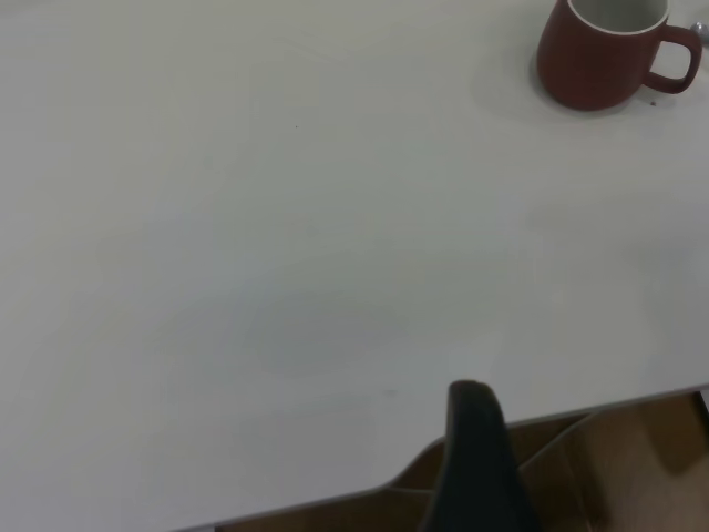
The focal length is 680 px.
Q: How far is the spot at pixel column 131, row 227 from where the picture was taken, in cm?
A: Around 52.1 centimeters.
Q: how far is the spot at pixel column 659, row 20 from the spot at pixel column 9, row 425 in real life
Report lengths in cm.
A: It's about 53.3 centimeters.
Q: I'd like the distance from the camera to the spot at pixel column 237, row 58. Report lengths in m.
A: Looks like 0.594 meters.
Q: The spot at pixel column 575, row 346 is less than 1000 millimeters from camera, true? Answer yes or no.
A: yes
